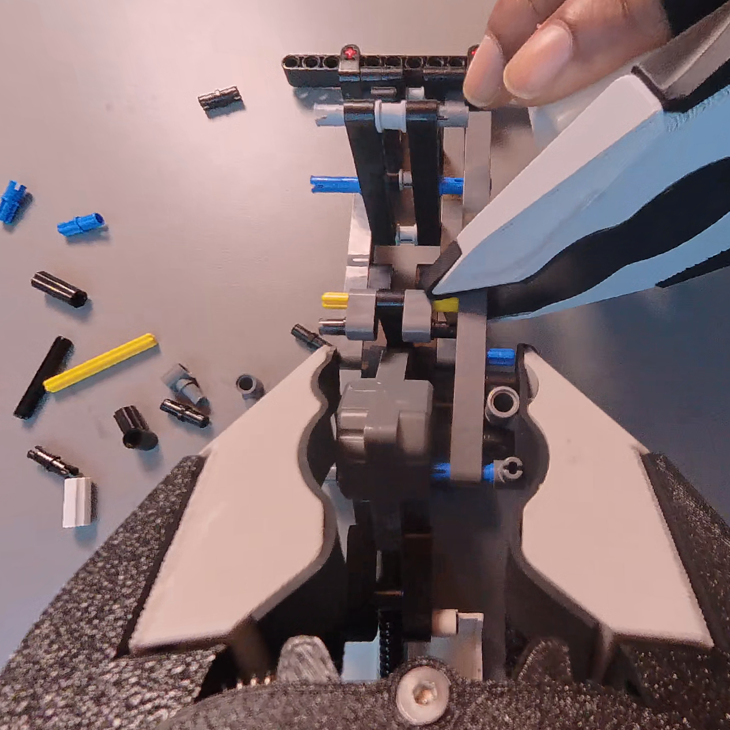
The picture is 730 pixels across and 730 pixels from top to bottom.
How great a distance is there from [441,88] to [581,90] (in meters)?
0.087

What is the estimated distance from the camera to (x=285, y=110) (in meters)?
0.206

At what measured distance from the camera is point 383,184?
0.470ft

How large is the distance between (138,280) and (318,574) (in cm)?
15.9

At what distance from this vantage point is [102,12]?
0.225 metres

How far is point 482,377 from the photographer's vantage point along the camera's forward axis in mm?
118

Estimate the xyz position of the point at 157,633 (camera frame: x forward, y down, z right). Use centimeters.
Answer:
(6.4, 3.6, -2.7)

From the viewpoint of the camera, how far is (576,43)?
100 mm

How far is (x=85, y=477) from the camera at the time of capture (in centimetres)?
17.2

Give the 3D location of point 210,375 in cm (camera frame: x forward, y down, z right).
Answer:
(18.1, 0.5, -5.4)

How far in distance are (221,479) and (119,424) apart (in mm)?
101

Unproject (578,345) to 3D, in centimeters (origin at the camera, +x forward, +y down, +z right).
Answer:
(16.7, -0.7, 8.2)

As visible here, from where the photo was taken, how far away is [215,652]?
6.1cm

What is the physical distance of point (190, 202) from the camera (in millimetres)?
200

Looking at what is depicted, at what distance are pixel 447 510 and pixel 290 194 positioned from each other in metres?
0.136

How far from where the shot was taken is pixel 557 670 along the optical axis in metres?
0.052
